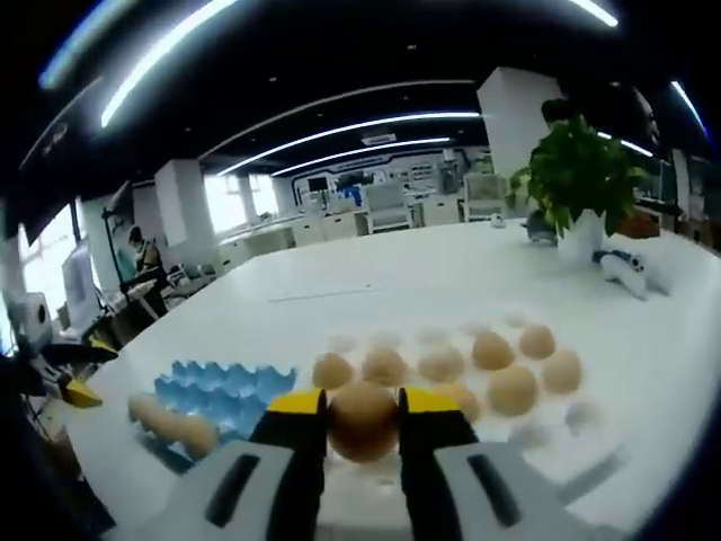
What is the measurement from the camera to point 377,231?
2618 millimetres

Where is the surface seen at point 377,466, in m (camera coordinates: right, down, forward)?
(0.010, 0.126, 0.123)

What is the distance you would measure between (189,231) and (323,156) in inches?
151.38

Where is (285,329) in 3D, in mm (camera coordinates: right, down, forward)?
(-137, 89, 392)

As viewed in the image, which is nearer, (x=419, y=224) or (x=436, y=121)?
(x=419, y=224)

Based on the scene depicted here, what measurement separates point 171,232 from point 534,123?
5952 mm

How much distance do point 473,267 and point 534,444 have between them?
0.437 m

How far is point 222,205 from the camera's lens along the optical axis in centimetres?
480.8

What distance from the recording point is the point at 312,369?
233 mm

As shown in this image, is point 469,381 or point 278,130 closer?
point 469,381

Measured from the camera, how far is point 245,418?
182 mm

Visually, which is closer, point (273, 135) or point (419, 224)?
point (419, 224)

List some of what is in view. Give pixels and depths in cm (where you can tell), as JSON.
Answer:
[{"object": "white tray", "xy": [580, 423]}, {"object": "blue egg tray", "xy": [224, 389], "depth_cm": 20.9}, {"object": "brown egg", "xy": [363, 423], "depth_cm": 9.3}]

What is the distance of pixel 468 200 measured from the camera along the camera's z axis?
239.9cm

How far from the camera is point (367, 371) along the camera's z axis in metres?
0.204

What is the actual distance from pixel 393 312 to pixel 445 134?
22.149ft

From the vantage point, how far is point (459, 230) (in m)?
0.850

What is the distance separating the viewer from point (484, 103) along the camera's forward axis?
2.565 meters
